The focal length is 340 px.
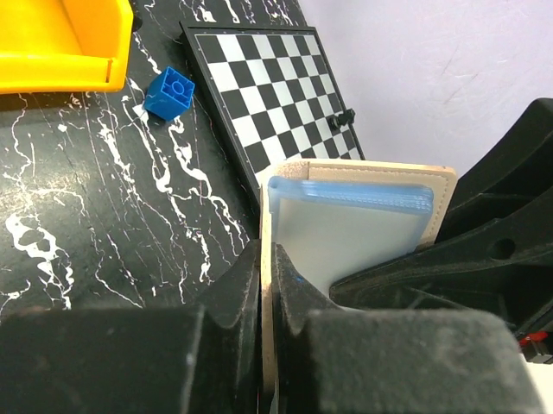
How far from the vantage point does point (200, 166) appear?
390 mm

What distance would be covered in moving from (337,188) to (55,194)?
0.813 feet

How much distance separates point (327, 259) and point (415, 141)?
554 millimetres

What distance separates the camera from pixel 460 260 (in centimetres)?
13.3

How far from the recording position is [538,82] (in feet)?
1.638

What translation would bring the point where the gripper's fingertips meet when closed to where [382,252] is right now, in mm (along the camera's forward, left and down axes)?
(1, -52, 1)

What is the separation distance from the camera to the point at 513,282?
14.2cm

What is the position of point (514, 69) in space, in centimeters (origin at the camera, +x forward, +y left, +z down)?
(51.0, -37.3, -21.5)

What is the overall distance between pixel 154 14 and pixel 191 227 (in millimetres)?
248

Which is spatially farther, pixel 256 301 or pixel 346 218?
pixel 346 218

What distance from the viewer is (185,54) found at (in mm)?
404

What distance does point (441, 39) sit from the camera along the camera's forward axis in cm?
54.7

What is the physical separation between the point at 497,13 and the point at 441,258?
54.9 cm

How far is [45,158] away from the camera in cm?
27.5

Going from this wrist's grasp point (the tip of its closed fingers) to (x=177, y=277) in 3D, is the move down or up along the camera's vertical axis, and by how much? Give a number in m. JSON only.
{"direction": "down", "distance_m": 0.050}

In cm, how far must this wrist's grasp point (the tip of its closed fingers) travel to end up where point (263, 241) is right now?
2.7

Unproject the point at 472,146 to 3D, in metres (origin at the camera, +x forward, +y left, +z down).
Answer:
(0.581, -0.350, -0.111)

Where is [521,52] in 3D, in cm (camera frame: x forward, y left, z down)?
(49.9, -37.5, -23.6)

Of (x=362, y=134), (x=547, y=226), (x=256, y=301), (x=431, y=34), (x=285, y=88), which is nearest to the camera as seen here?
(x=256, y=301)

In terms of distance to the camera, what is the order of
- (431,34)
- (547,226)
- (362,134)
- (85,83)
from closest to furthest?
(547,226), (85,83), (431,34), (362,134)

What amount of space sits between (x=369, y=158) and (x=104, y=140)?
515 millimetres

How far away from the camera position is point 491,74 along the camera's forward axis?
527 millimetres

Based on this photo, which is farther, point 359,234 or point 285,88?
point 285,88

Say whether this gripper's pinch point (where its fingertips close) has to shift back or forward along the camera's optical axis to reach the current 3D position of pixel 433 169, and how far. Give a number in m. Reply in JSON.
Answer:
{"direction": "back", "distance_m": 0.022}

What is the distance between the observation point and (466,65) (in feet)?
1.773
